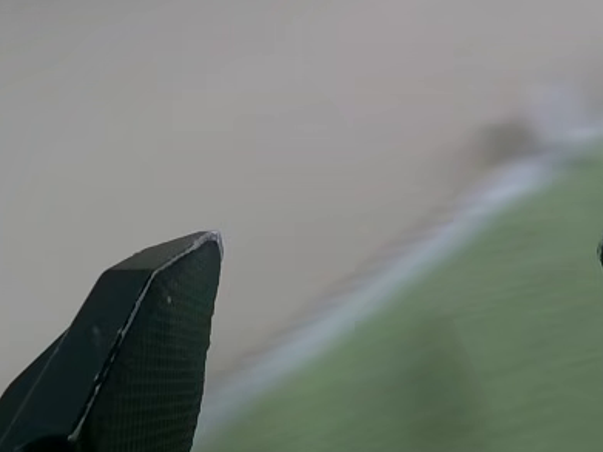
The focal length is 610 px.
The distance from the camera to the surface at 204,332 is 10 cm.
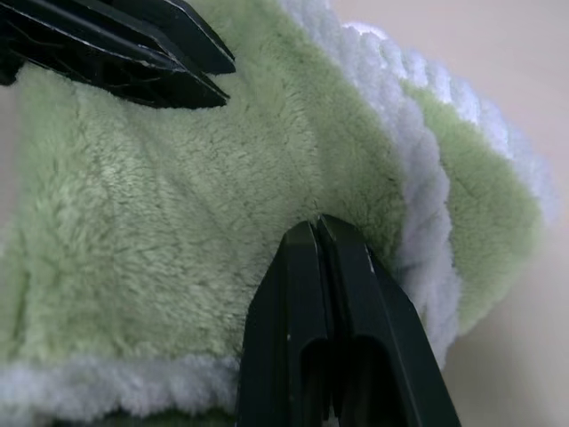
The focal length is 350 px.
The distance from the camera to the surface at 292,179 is 10 cm.
